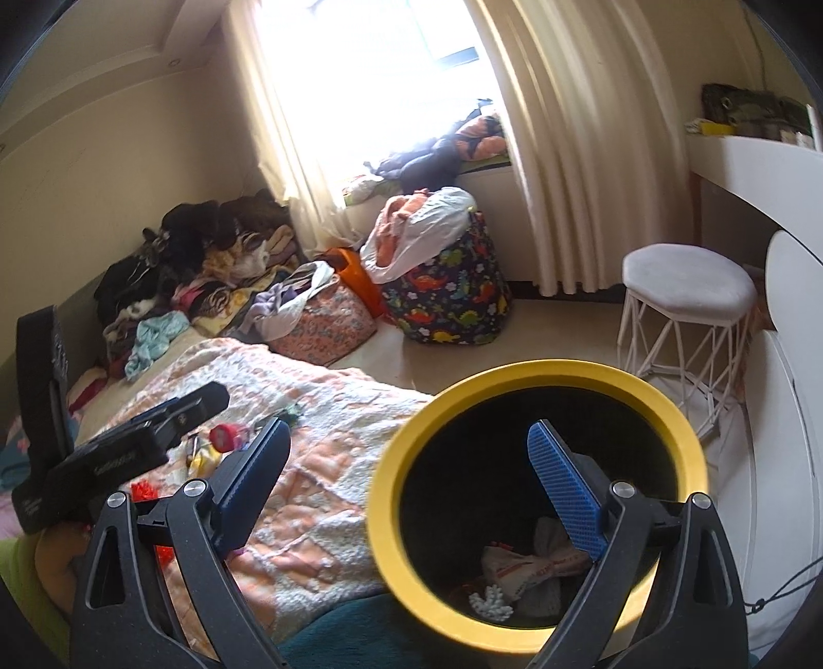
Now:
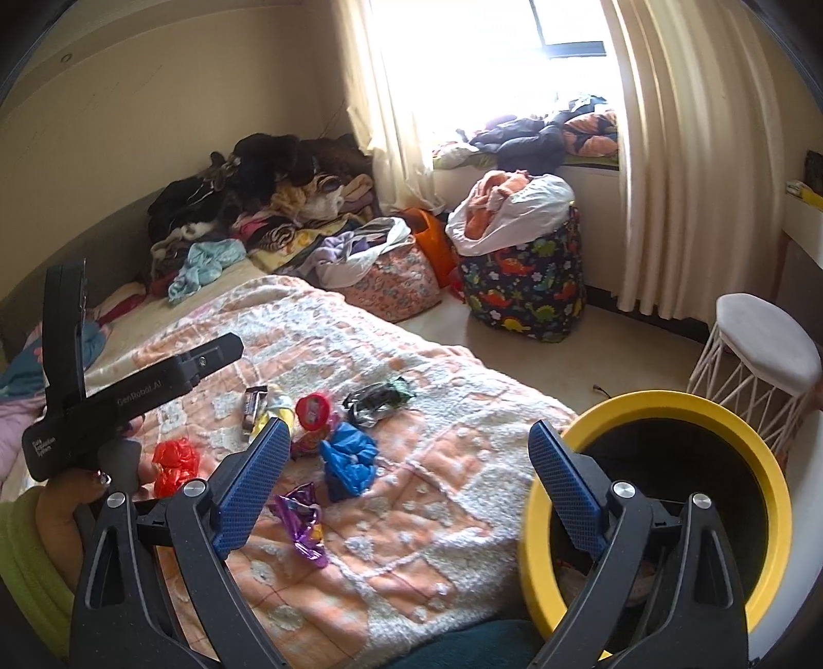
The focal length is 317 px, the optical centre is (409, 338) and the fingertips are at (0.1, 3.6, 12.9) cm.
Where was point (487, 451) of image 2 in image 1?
[358, 448]
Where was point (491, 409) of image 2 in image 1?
[361, 413]
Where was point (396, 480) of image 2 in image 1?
[286, 480]
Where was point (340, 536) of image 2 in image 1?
[254, 530]
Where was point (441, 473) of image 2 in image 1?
[317, 470]
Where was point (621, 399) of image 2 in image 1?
[476, 378]
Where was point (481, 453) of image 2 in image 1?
[352, 450]
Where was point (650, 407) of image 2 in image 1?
[513, 379]
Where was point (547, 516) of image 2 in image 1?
[389, 497]
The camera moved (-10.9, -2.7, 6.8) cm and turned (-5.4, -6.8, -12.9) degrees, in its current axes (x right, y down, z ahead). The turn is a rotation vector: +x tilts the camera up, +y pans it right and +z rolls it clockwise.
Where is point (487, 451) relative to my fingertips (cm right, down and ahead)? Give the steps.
Match in image 1: (358, 448)
Lens distortion: too large to triangulate
Depth by eye ≈ 27.0 cm
Right of the camera ≈ 7.1 cm
Down from the camera ≈ 10.4 cm
From the fingertips = (right, down, depth) - fingertips = (7.1, 10.4, 27.0) - (0.1, 3.6, 12.9) = (7.0, 6.8, 14.1) cm
Between the fingers? no
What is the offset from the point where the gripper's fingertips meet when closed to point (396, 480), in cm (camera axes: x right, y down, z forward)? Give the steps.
Match in image 1: (286, 480)
Lens distortion: too large to triangulate
Depth by eye ≈ 24.4 cm
Right of the camera ≈ -1.1 cm
Down from the camera ≈ 11.8 cm
From the fingertips = (right, down, depth) - fingertips = (-1.1, 11.8, 24.4) - (0.1, 3.6, 12.9) = (-1.2, 8.2, 11.5) cm
Between the fingers? no
